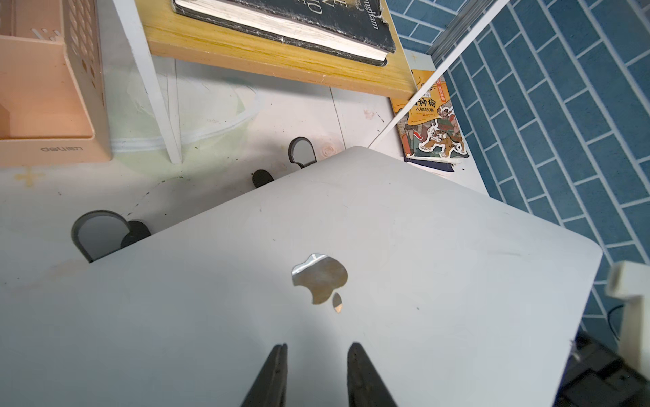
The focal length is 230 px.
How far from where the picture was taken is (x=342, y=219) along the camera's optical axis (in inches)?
7.33

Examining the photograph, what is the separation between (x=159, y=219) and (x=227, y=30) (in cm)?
20.8

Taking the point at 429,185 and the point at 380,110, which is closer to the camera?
the point at 429,185

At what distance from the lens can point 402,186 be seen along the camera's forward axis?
229mm

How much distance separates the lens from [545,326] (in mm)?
128

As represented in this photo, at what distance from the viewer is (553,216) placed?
51.2cm

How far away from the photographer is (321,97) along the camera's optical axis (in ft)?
1.460

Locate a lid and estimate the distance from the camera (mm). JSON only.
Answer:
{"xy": [421, 264], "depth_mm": 158}

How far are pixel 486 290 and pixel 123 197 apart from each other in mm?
366

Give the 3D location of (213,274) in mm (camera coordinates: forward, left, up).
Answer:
(152, 70, -36)

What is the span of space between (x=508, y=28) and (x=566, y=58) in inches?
5.62

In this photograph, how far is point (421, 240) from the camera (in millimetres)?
175

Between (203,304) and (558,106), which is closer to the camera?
(203,304)

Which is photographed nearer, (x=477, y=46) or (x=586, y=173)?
(x=586, y=173)

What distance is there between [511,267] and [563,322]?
3.8 cm

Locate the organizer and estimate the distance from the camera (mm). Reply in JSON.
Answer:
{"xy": [60, 149], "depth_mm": 230}

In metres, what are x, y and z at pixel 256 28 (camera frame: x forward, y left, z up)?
(0.202, 0.055, 0.156)

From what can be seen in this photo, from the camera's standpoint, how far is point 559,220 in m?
0.505

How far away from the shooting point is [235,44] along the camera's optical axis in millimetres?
196
